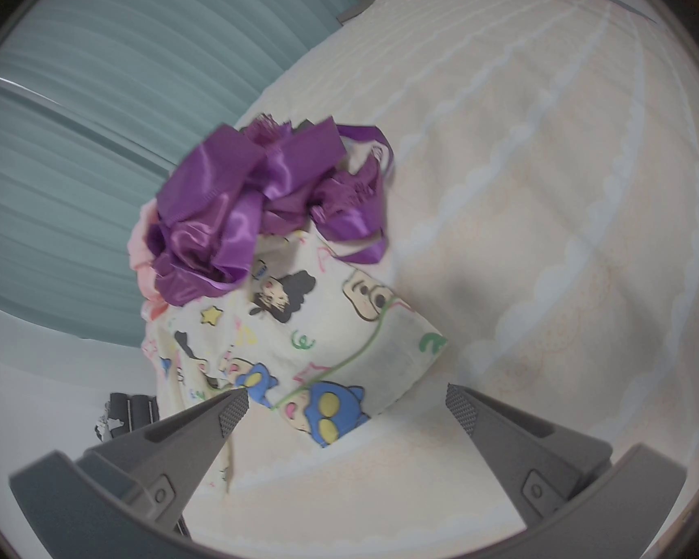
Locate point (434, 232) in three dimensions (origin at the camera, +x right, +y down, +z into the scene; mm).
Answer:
(51, -29, 121)

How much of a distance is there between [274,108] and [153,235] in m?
0.487

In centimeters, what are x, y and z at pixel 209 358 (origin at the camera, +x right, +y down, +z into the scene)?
(-12.8, 7.2, 16.1)

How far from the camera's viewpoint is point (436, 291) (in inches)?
4.35

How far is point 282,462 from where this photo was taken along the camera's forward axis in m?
0.124

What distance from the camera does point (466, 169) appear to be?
0.398ft

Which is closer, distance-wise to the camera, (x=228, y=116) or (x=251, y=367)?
(x=251, y=367)

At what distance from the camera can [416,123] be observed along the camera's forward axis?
15.8cm

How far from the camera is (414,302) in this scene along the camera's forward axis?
0.381 ft

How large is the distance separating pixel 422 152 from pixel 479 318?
5.07 inches

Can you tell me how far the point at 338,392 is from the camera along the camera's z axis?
0.363 feet

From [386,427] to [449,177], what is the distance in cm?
15.9

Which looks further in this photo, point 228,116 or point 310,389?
point 228,116

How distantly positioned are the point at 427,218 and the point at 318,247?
8.5 centimetres

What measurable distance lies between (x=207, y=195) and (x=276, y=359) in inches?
5.10

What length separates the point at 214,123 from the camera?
0.864 meters

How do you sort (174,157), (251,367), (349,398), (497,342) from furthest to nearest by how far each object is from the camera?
(174,157) → (251,367) → (349,398) → (497,342)

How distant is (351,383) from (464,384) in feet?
0.198

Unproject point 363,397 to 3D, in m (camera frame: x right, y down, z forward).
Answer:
(0.008, 0.067, 0.109)

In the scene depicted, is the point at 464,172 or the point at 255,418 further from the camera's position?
the point at 255,418

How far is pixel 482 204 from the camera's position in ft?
0.360

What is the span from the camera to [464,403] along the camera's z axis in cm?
7.3

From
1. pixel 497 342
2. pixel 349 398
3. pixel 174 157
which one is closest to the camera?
pixel 497 342
